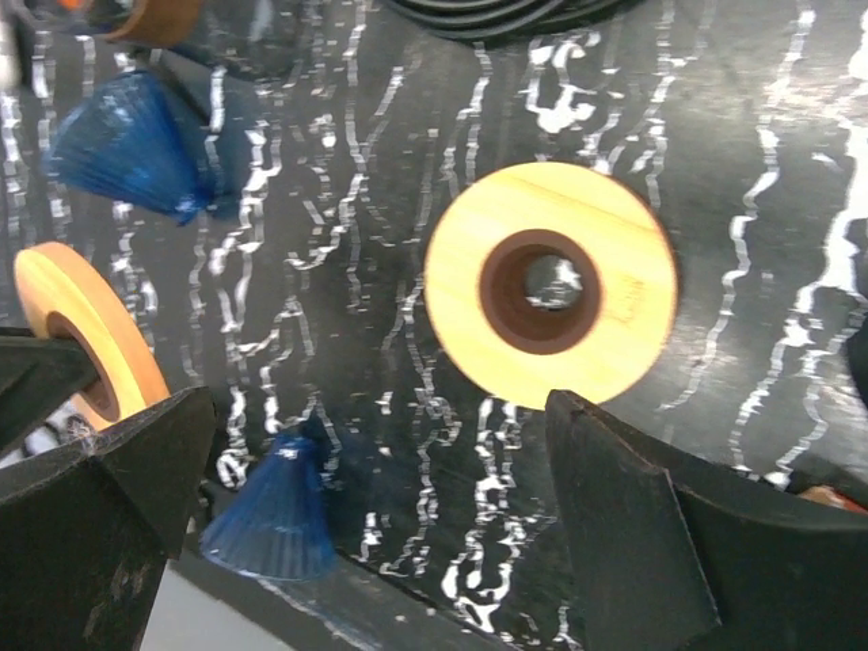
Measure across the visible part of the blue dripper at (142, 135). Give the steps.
Real size ≈ 8.3 cm
Endpoints: (120, 200), (160, 84)
Size in the image = √((160 − 120)² + (200 − 84)²) = 123 px
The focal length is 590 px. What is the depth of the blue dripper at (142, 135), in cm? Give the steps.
Depth = focal length × real size / size in the image = 590 × 8.3 / 123 = 39.8 cm
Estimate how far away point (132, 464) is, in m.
0.104
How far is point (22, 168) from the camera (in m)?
0.515
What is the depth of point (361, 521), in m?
0.416
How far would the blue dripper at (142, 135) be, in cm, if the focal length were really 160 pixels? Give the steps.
Depth = focal length × real size / size in the image = 160 × 8.3 / 123 = 10.8 cm
